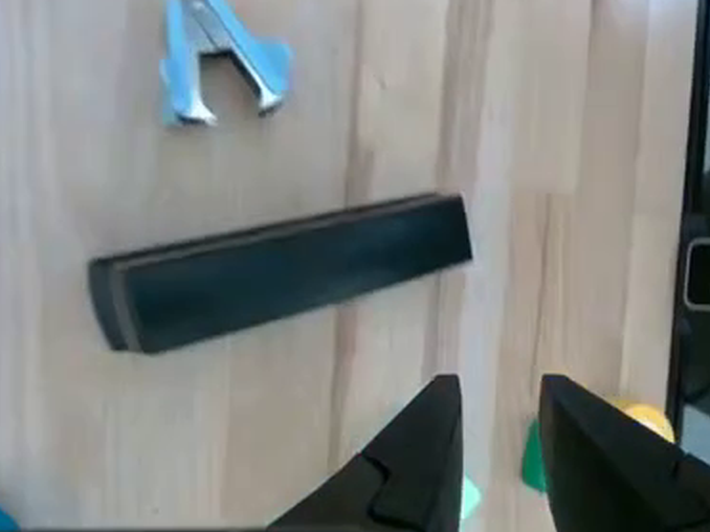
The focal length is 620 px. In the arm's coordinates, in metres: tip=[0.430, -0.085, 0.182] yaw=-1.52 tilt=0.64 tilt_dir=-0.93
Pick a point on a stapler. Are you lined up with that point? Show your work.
Stapler: pixel (282, 272)
Going straight down, the gripper lands at: (240, 331)
Offset right in the image: about 0.001 m
Offset up in the image: about 0.024 m
Image right, in the arm's axes = (cos(yaw), sin(yaw)) = (cos(-1.52), sin(-1.52)) = (0.051, -0.999)
Image up, in the arm's axes = (-sin(yaw), cos(yaw)) = (0.999, 0.051)
Move = offset right * image right + offset up * image up = 0.001 * (0.051, -0.999) + 0.024 * (0.999, 0.051) = (0.024, 0.000) m
New position = tip + move = (0.430, -0.085) + (0.024, 0.000) = (0.454, -0.085) m
Distance to move = sqrt(0.024^2 + 0.000^2) = 0.024 m
Lined up (within 0.02 m)? 0.024 >= 0.02, so no
